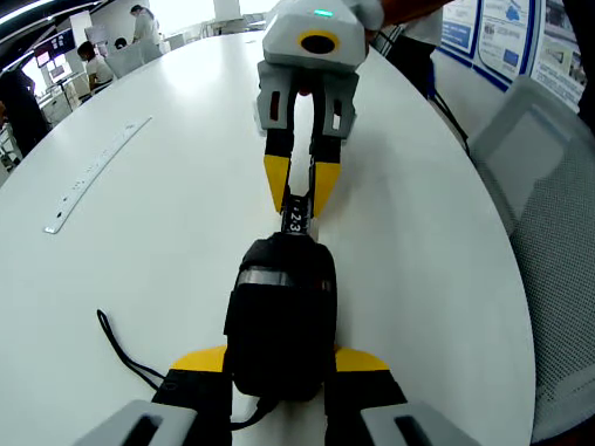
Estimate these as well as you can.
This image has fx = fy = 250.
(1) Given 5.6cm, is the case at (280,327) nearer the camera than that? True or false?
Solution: false
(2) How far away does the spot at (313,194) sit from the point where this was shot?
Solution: approximately 20.2cm
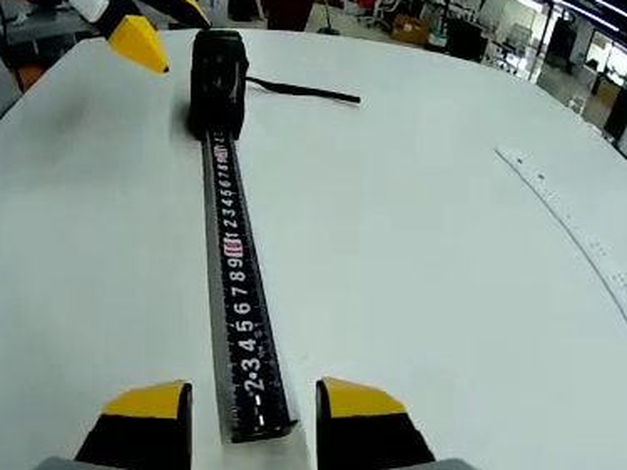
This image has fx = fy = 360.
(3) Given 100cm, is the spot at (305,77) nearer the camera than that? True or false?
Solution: true
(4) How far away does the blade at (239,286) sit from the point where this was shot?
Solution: approximately 17.0cm
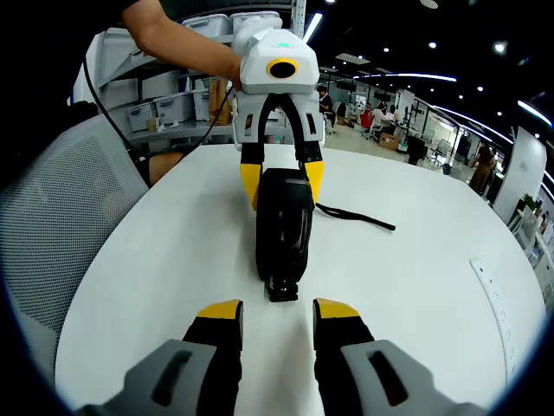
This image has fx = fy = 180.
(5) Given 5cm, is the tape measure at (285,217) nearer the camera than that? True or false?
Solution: false
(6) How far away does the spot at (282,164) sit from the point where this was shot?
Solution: approximately 38.3cm
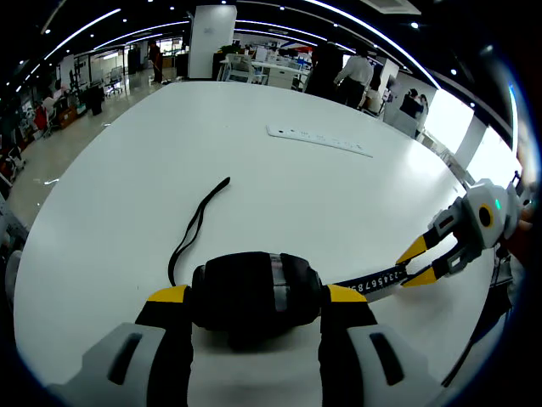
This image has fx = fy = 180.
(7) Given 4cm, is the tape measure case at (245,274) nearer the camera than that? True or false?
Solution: false
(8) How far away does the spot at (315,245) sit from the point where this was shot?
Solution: approximately 20.0cm
